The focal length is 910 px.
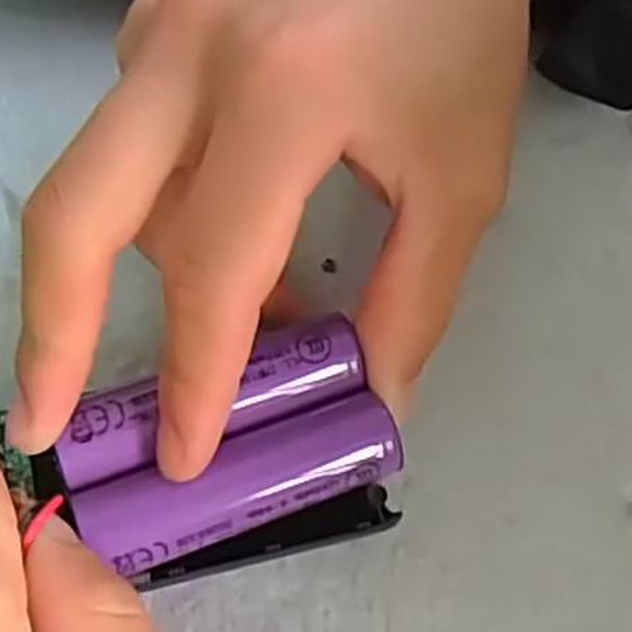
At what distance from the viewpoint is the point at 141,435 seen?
17.9cm

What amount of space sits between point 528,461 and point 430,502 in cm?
2.6

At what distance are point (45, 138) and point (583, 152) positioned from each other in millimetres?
145

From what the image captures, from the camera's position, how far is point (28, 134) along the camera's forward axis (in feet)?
0.774

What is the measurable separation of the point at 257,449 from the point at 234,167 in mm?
62

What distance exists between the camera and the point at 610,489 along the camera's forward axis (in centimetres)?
21.6

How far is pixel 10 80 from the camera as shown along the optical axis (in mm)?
241

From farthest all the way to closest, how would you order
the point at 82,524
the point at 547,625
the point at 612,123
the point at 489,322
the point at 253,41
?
the point at 612,123, the point at 489,322, the point at 547,625, the point at 82,524, the point at 253,41

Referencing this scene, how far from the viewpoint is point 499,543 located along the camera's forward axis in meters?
0.209

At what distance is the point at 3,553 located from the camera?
5.83 inches

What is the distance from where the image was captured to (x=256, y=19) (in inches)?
5.97

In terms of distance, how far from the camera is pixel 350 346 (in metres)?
0.196

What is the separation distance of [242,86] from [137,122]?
20 mm

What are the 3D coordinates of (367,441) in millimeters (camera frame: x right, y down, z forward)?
(10, 25, 189)

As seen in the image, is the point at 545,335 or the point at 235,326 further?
the point at 545,335

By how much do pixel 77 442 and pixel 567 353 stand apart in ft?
0.394

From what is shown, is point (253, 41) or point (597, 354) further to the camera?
point (597, 354)

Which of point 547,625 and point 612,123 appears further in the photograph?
point 612,123

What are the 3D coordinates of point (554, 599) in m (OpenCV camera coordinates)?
(0.051, 0.061, 0.205)

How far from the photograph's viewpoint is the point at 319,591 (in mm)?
201

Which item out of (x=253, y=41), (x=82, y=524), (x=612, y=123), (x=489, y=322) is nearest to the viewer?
(x=253, y=41)

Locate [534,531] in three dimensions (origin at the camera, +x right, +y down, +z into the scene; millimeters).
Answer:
(48, 48, 211)

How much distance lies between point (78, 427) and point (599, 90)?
6.28 inches
